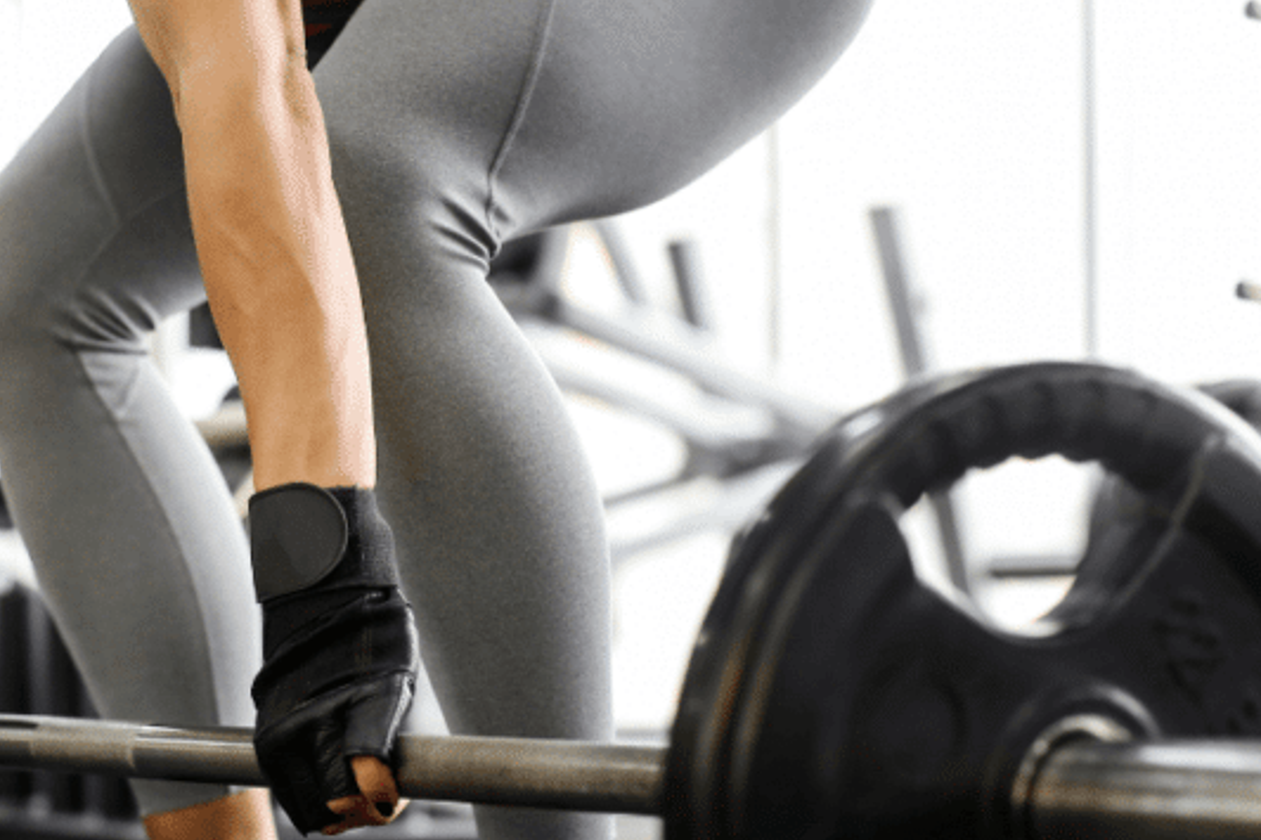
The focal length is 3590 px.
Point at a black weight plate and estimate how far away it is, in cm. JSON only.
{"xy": [940, 770], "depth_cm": 150.2}
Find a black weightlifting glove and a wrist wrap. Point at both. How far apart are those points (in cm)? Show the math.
Black weightlifting glove: pixel (325, 644), depth ≈ 173.0 cm
Wrist wrap: pixel (318, 540), depth ≈ 172.9 cm
Gap in the image plane ≈ 5.0 cm
Depth gap = 173.0 - 172.9 = 0.1 cm
Distance = sqrt(gap in the image plane^2 + depth gap^2) = sqrt(5.0^2 + 0.1^2) = 5.0 cm
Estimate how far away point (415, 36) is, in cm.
185.9
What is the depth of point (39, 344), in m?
2.10
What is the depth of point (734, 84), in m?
1.95
